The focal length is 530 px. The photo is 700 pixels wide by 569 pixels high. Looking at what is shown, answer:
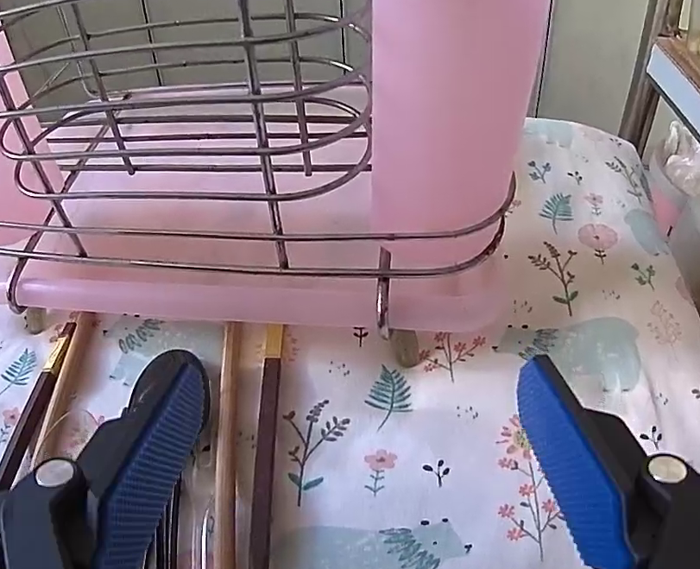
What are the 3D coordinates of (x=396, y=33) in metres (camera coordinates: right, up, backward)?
(0.013, 0.071, -0.139)

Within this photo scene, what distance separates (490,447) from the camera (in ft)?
0.640

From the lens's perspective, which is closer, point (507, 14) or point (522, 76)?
point (507, 14)

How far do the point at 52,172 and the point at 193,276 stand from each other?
0.344 feet

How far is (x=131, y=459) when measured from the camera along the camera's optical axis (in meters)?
0.080

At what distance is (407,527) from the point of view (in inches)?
6.95

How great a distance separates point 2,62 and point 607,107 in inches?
43.59

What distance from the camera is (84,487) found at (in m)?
0.071

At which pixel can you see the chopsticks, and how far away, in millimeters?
(262, 472), 189 millimeters

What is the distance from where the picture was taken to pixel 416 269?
0.684ft

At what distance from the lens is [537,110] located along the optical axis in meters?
1.019

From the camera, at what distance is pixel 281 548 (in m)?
0.172

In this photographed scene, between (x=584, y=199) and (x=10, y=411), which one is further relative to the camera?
(x=584, y=199)

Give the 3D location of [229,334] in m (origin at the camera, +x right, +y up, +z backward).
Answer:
(-0.053, -0.023, -0.232)

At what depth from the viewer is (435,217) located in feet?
0.618

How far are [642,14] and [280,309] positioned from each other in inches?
39.47

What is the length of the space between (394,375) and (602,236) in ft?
0.456

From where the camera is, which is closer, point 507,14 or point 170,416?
point 170,416
